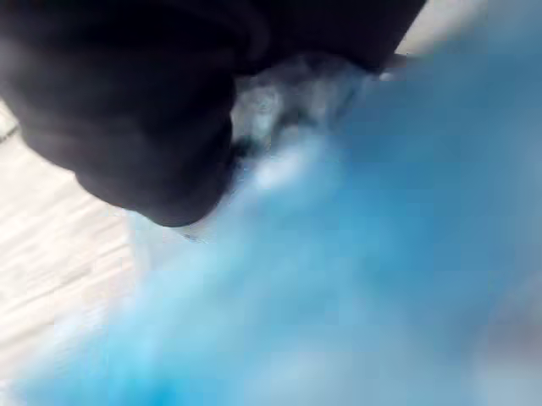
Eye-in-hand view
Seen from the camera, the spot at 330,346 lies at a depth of 10 cm.
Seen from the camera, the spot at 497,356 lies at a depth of 12 cm.
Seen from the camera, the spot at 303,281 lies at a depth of 12 cm.
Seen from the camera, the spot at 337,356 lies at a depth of 10 cm.
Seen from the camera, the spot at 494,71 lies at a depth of 11 cm.
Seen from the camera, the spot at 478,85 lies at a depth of 12 cm.
